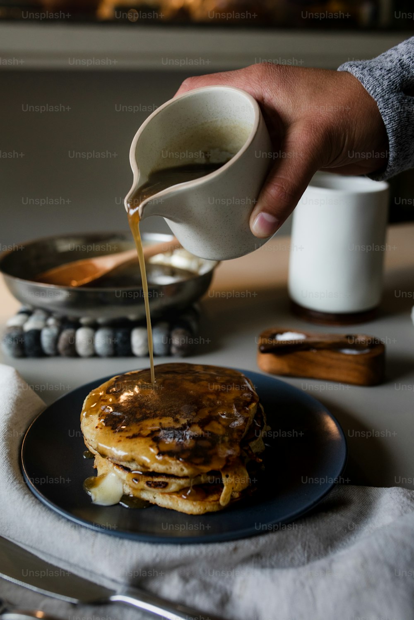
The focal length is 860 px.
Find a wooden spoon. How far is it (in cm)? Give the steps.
Location: (99, 265)
Opposite edges: (36, 281), (179, 243)
Apparent size = sqrt((179 - 36)^2 + (281 - 243)^2) = 148 px
Real size ≈ 14.2 cm
Depth = focal length * real size / apparent size = 860 * 14.2 / 148 = 82.5 cm
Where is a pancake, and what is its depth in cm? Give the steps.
Location: (175, 435)
Opposite edges: (83, 432), (262, 437)
Apparent size = sqrt((262 - 83)^2 + (437 - 432)^2) = 179 px
Real size ≈ 11.5 cm
Depth = focal length * real size / apparent size = 860 * 11.5 / 179 = 55.3 cm
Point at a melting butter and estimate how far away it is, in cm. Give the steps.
Location: (104, 488)
Opposite edges: (83, 485), (123, 492)
Apparent size = sqrt((123 - 83)^2 + (492 - 485)^2) = 41 px
Real size ≈ 2.6 cm
Depth = focal length * real size / apparent size = 860 * 2.6 / 41 = 54.5 cm
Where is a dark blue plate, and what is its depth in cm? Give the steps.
Location: (262, 511)
Opposite edges: (27, 479), (344, 464)
Apparent size = sqrt((344 - 27)^2 + (479 - 464)^2) = 317 px
Real size ≈ 20.7 cm
Depth = focal length * real size / apparent size = 860 * 20.7 / 317 = 56.2 cm
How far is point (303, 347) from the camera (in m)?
0.698
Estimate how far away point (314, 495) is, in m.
0.531
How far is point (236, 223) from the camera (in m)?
0.566
